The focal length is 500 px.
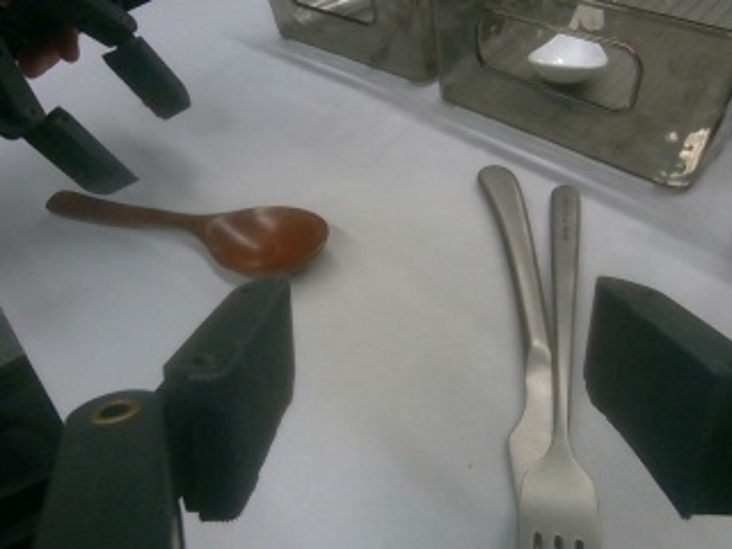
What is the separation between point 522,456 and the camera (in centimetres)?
16.3

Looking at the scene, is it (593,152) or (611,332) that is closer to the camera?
(611,332)

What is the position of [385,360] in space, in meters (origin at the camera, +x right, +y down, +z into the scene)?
(0.008, 0.034, 0.198)

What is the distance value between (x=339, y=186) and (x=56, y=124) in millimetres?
128

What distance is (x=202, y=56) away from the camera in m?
0.39

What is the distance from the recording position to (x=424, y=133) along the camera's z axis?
0.28m

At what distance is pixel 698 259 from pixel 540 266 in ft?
0.21

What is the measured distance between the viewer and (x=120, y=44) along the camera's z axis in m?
0.26

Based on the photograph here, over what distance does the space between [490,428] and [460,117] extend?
0.18 metres

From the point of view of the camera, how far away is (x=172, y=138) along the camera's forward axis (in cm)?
32.3

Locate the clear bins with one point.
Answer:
(643, 101)

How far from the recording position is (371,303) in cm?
21.6

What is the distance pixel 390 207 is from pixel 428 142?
0.172 ft

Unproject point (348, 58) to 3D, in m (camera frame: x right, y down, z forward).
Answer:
(-0.011, -0.149, 0.344)

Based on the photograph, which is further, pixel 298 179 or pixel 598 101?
pixel 298 179

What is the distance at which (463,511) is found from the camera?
0.522 feet

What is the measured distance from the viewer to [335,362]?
20.2 cm

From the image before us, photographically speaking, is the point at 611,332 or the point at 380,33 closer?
the point at 611,332
